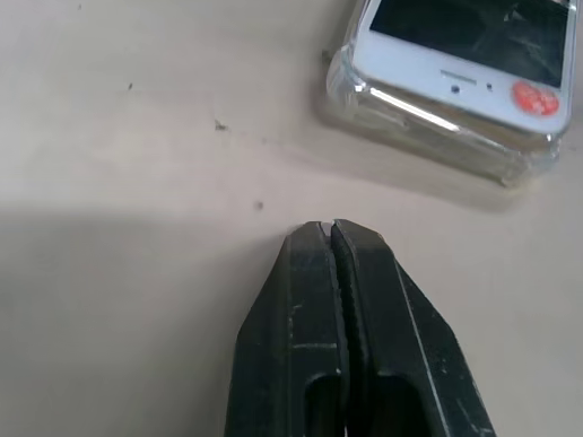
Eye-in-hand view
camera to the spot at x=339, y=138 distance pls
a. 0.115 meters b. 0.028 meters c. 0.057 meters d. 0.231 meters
a
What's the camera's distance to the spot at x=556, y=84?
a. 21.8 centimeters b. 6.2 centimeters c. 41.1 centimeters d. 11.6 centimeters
d
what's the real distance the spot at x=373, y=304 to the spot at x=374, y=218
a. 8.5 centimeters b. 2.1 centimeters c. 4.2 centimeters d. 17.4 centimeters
c
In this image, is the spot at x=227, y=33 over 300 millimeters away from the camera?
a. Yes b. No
b
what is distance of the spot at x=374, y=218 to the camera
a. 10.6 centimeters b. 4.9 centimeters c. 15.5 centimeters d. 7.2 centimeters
a
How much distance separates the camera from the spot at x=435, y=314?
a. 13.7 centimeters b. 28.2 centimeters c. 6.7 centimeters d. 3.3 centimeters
c
